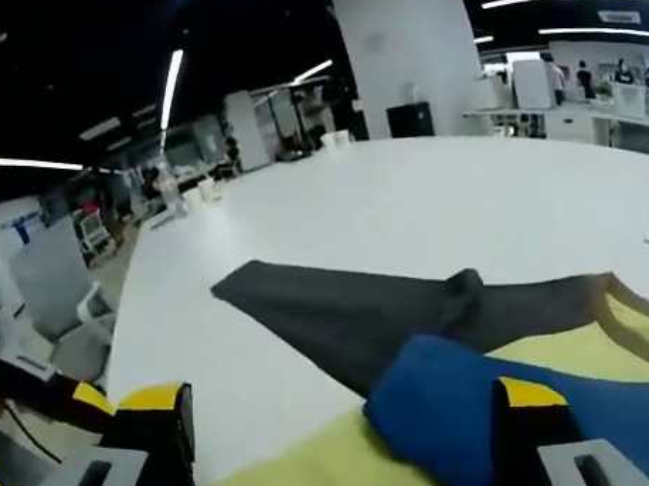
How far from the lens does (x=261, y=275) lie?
398 mm

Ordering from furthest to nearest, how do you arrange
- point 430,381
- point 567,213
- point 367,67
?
point 367,67
point 567,213
point 430,381

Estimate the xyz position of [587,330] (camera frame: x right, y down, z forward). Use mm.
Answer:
(196, 64, 153)

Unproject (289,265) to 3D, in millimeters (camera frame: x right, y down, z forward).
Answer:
(-47, 30, 404)

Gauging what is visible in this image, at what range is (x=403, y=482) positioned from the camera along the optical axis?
0.116 m

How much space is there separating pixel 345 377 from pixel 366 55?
3.281m

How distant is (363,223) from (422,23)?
275.4 cm

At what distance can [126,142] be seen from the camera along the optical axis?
5.527 m

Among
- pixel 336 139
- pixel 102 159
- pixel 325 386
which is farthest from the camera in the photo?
pixel 102 159

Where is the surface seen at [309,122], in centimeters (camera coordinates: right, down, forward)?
(-33.3, -252.9, 595.5)

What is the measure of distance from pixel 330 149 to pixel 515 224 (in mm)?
1227

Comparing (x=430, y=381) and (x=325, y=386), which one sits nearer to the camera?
(x=430, y=381)

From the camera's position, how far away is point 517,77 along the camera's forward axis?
5.390ft

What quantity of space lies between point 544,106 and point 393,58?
150.4 centimetres

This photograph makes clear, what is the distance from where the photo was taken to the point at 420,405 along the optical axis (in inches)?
5.69

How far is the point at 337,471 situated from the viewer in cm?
13.1

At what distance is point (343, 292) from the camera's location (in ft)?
1.012

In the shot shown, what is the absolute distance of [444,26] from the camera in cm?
224.6

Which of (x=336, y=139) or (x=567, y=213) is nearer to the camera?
(x=567, y=213)

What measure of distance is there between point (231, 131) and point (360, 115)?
4.015 m

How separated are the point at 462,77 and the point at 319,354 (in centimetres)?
314.9

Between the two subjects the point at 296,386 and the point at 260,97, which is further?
the point at 260,97

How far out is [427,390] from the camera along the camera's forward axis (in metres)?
0.153
